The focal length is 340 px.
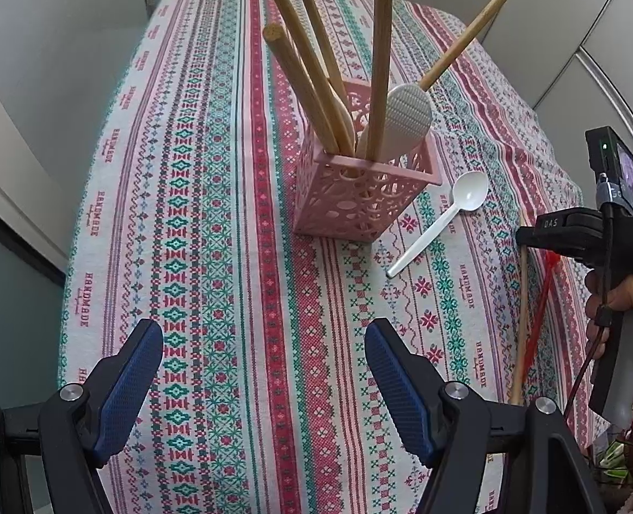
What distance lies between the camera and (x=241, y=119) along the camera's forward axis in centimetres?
29.2

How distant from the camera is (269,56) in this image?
0.350 m

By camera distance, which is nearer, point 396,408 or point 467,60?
point 396,408

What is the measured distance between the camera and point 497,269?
0.299 meters

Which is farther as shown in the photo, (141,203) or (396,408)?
(141,203)

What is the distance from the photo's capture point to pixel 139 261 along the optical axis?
22.3 centimetres

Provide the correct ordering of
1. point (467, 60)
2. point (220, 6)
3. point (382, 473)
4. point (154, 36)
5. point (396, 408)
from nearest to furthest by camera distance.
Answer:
point (396, 408), point (382, 473), point (154, 36), point (220, 6), point (467, 60)

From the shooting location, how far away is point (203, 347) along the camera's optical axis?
0.214m

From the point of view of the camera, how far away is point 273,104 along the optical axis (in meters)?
0.318

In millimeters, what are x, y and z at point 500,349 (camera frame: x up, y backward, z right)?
(-86, -270, 173)

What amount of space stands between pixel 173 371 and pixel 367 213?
0.170 m

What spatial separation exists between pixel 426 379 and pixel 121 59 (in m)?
0.931

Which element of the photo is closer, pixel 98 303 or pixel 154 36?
pixel 98 303

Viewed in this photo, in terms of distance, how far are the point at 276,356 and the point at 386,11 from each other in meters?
0.210

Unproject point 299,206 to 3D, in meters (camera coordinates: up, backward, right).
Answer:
(0.036, -0.238, -0.012)

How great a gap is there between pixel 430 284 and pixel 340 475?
16.8 centimetres

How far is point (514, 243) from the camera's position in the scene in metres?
0.318

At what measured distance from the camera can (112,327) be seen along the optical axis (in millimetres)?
200

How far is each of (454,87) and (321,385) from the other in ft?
1.404

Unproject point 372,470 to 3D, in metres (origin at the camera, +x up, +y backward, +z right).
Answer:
(-0.154, -0.206, 0.046)

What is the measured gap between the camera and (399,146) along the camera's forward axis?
191 mm

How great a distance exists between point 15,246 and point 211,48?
31.6 cm

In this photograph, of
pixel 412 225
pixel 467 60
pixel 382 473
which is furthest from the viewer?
pixel 467 60
